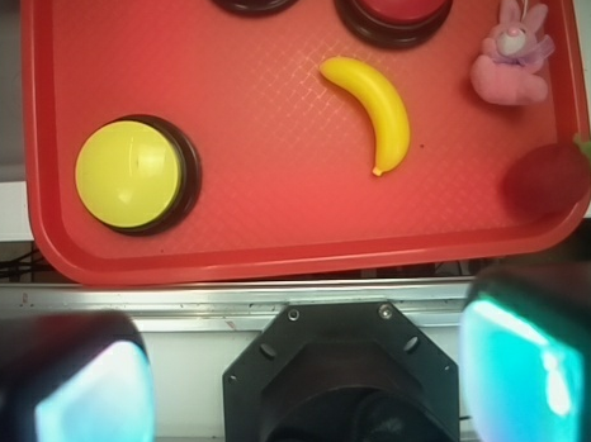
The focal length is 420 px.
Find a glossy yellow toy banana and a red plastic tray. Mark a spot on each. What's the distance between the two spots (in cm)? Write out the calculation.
Glossy yellow toy banana: at (360, 80), depth: about 28.3 cm
Red plastic tray: at (127, 37), depth: about 30.3 cm
Gap across the image: about 17.3 cm
Depth gap = 30.3 - 28.3 = 2.0 cm
Straight-line distance = sqrt(gap across the image^2 + depth gap^2) = sqrt(17.3^2 + 2.0^2) = 17.4 cm
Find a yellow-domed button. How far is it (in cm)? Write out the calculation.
Pixel: (129, 166)
Edge pixels: (104, 222), (152, 127)
Apparent size = sqrt((152 - 104)^2 + (222 - 127)^2) = 106 px
True size: about 7.0 cm
Distance from the camera = focal length * true size / apparent size = 420 * 7.0 / 106 = 27.7 cm
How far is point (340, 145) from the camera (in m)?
0.30
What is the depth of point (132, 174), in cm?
26.8
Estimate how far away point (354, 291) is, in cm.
28.2
